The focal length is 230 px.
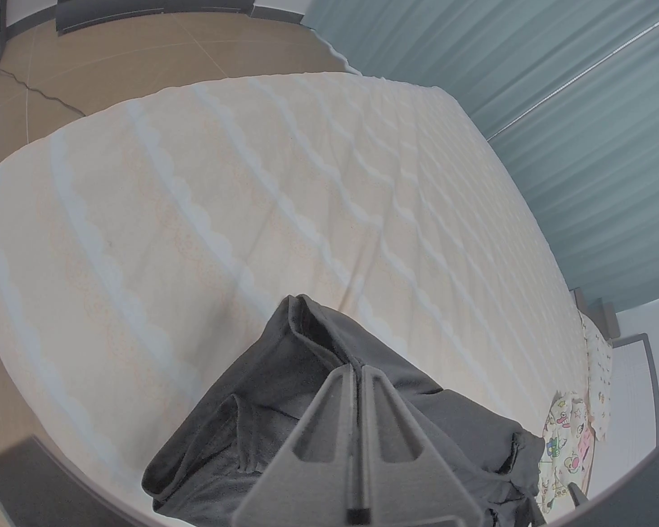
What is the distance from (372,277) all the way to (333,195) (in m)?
0.10

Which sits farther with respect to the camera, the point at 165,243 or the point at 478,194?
the point at 478,194

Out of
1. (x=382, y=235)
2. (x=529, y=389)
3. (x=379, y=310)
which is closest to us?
(x=379, y=310)

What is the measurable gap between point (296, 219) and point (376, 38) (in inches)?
72.41

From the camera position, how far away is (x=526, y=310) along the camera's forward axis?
44.9 centimetres

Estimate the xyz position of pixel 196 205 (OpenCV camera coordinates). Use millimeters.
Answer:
(-109, -45, 176)

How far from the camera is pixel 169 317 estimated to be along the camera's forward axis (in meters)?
0.14

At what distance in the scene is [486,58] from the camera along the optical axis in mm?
859

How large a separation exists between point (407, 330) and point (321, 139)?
25.3cm

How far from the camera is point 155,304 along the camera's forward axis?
0.14m

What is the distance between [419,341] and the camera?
9.60 inches

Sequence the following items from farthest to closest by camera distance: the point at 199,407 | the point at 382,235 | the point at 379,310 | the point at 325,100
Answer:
the point at 325,100 > the point at 382,235 > the point at 379,310 > the point at 199,407

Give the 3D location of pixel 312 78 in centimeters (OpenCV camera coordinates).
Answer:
(-3.4, -29.2, 31.1)

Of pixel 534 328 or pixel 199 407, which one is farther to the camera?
pixel 534 328

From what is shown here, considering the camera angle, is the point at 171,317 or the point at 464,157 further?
the point at 464,157

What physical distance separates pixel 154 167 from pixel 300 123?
0.588ft

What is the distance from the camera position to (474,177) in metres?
0.55

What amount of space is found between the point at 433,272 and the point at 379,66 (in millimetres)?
1742

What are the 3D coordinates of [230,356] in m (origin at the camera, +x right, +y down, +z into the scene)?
(-0.070, 0.065, 0.154)

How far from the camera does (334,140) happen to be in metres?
0.29

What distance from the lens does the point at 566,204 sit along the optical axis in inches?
38.37

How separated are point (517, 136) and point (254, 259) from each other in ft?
5.18

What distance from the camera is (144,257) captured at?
0.474ft
